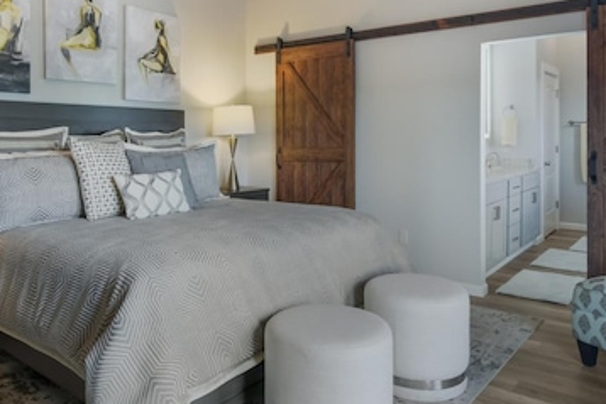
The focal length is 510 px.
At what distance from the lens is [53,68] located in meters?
3.77

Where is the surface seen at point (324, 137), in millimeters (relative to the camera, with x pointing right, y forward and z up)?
(192, 4933, 637)

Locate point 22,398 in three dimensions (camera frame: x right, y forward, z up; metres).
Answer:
(-1.36, 2.51, -0.94)

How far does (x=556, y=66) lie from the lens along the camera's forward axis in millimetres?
7026

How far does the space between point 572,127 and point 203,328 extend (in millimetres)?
6685

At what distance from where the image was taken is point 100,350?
5.93 feet

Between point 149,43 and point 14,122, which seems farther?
point 149,43

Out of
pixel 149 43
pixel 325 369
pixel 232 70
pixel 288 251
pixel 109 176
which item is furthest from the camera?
pixel 232 70

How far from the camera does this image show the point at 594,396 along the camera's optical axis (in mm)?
2695

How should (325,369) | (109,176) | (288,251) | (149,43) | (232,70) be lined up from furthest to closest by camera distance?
(232,70) → (149,43) → (109,176) → (288,251) → (325,369)

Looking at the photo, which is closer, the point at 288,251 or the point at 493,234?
the point at 288,251

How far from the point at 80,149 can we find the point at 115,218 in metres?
0.53

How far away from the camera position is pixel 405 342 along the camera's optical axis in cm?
256

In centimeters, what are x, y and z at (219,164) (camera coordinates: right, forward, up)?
(-90, 537, 41)

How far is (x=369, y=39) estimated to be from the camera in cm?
457

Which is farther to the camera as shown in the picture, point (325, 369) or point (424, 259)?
point (424, 259)

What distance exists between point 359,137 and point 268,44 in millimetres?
1453

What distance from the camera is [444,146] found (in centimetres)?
434

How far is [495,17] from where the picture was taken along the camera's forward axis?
3903 millimetres

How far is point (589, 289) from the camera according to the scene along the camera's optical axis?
9.45 feet

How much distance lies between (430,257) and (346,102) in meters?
1.58

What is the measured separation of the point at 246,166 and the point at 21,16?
8.81ft

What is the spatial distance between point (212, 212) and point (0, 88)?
1.84m
